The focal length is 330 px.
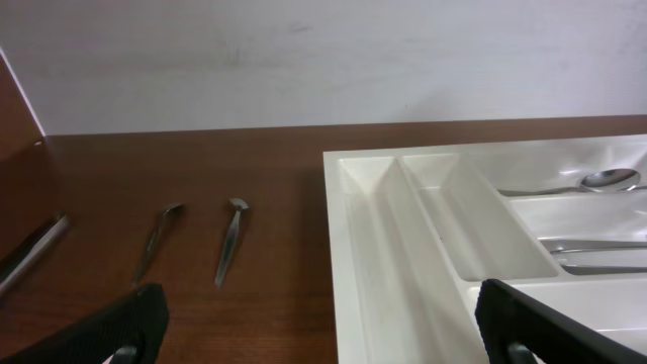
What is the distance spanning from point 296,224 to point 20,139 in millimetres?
576

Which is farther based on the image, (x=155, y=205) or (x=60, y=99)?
(x=60, y=99)

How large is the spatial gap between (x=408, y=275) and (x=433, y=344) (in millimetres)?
70

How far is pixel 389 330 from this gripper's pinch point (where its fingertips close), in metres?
0.20

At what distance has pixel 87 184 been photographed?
477 mm

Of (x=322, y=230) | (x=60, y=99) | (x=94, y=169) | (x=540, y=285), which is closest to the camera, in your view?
(x=540, y=285)

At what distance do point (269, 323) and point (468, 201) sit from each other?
25.6cm

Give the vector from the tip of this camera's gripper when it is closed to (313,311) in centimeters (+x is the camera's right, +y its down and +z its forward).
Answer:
(-0.8, 7.8, 18.8)

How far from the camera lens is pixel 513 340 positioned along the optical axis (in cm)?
8.0

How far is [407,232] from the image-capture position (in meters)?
0.35

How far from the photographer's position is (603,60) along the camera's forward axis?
1.845 feet

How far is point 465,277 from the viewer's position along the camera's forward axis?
12.13 inches

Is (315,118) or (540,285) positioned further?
(315,118)

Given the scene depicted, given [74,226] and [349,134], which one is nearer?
[74,226]

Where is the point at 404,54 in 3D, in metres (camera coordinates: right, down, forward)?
(0.137, -0.221, 0.561)

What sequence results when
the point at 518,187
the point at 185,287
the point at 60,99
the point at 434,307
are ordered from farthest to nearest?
the point at 60,99 > the point at 518,187 > the point at 185,287 > the point at 434,307

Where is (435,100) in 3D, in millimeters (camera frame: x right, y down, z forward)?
(202, -151, 600)

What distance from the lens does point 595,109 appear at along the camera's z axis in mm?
604

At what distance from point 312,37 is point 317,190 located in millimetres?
277

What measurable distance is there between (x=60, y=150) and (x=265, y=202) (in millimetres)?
437

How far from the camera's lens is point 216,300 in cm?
29.6

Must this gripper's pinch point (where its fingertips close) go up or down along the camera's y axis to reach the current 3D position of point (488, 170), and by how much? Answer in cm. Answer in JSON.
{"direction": "up", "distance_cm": 5.0}

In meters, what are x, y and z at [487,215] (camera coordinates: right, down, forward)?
(0.171, 0.035, 0.342)

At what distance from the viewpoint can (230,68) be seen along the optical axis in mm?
576

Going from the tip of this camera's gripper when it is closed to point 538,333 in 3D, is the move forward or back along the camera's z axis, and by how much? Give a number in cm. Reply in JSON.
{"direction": "back", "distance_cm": 2.6}

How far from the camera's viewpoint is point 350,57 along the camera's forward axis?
1.853ft

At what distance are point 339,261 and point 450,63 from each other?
457 mm
